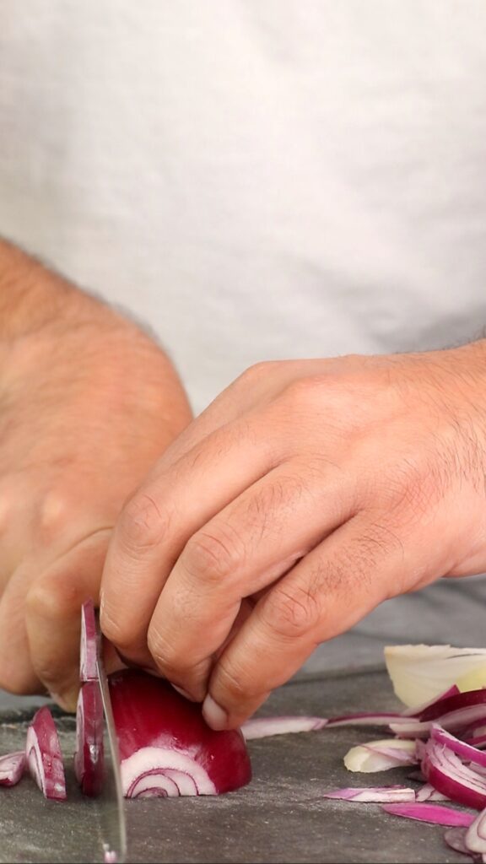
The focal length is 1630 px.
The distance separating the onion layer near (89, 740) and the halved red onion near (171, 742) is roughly 28mm.
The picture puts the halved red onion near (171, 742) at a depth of 559mm.
